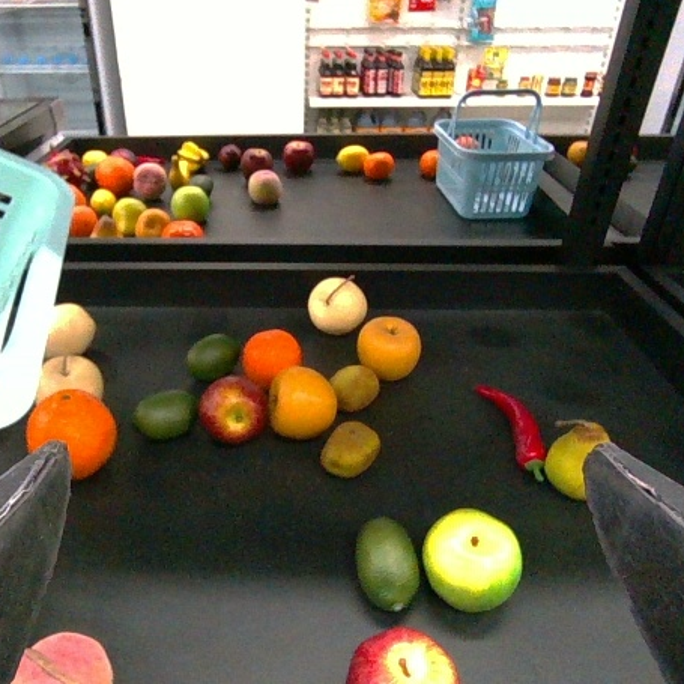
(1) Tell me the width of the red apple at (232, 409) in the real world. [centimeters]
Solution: 8 cm
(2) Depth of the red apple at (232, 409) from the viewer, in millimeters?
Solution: 695 mm
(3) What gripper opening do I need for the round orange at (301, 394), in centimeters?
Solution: 8 cm
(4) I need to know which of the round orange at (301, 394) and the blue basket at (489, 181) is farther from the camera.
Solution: The blue basket
